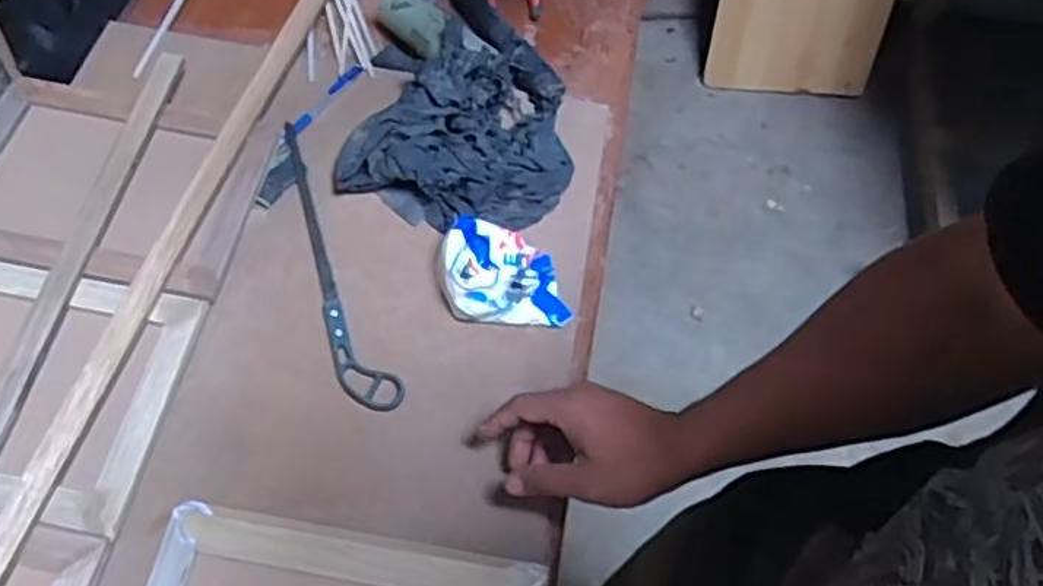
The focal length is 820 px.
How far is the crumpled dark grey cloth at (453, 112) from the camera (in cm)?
83.3
